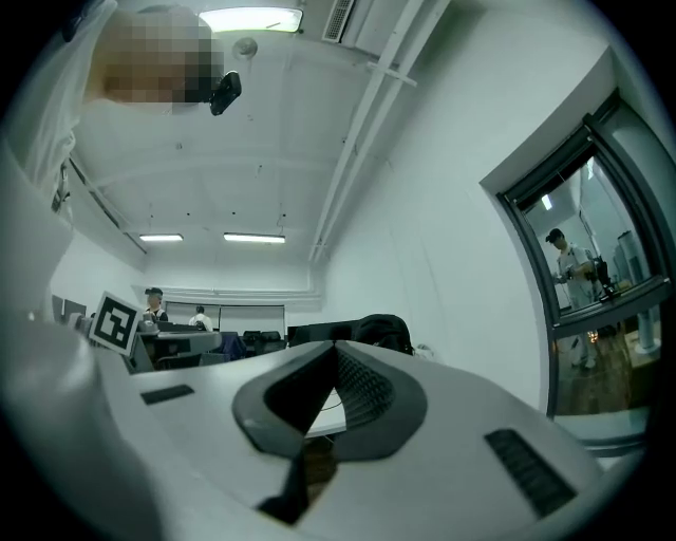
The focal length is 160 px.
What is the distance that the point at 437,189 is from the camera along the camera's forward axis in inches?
37.55

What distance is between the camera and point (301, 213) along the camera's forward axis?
10.031 feet

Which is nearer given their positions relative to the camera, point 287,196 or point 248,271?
point 287,196

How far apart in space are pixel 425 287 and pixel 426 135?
1228 millimetres

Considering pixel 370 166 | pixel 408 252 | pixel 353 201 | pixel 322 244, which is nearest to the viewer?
pixel 408 252

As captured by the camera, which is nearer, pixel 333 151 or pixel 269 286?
pixel 333 151

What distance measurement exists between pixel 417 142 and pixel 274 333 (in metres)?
3.074

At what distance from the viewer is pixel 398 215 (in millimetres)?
1399

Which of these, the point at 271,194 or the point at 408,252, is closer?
the point at 408,252

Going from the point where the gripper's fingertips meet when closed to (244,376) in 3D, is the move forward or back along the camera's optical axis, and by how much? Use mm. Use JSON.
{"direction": "back", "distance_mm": 47}

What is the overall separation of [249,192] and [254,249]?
1755 millimetres

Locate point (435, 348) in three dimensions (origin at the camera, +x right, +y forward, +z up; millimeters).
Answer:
(685, 951, -565)

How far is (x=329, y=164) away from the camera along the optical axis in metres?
2.118

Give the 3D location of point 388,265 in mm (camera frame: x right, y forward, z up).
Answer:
(499, 1555, 22)

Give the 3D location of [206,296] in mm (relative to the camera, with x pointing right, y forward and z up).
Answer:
(-3172, 3172, -686)

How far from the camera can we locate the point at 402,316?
1.315 meters

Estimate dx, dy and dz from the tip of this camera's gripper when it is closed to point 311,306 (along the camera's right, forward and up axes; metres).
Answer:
(-0.683, 3.835, -0.937)

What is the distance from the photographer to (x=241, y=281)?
3.493m

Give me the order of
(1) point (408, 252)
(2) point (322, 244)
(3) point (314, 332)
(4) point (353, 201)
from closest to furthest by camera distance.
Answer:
(3) point (314, 332), (1) point (408, 252), (4) point (353, 201), (2) point (322, 244)

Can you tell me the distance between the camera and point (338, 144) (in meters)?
1.842

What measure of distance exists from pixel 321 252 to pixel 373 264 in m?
1.944

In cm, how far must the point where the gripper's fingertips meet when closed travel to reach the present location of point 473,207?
106.1

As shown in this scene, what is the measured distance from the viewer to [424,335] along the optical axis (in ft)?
3.503

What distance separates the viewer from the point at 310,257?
3.781 m

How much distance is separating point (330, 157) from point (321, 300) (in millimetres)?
3130

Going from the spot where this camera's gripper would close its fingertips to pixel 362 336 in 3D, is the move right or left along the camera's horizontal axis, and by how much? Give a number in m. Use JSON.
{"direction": "right", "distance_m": 0.130}

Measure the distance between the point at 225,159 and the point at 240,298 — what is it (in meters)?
2.920
